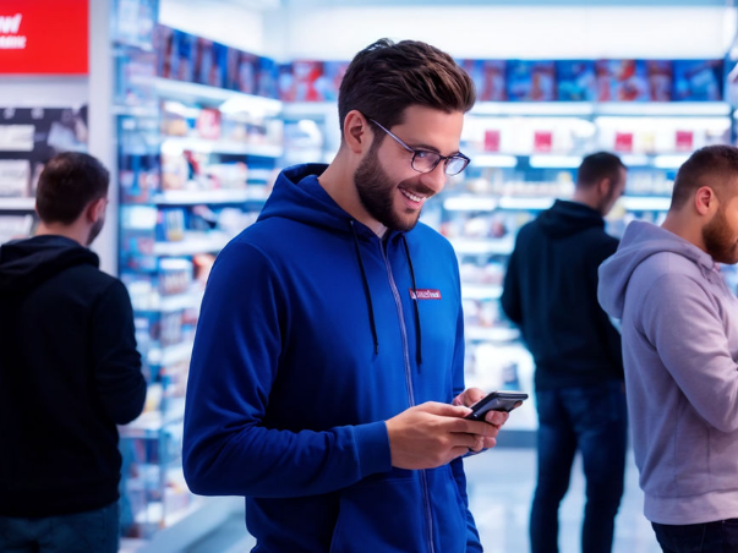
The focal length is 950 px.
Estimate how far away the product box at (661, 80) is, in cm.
730.9
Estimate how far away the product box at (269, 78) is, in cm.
701.6
